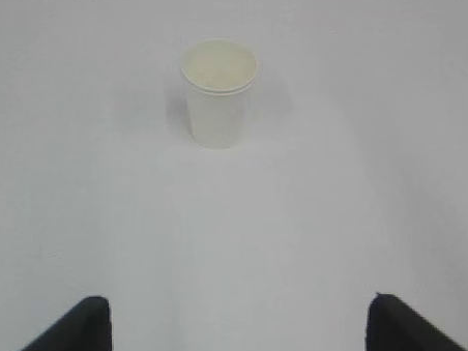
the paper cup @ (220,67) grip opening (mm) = 55
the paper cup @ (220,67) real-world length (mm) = 103
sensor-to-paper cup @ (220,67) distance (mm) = 501
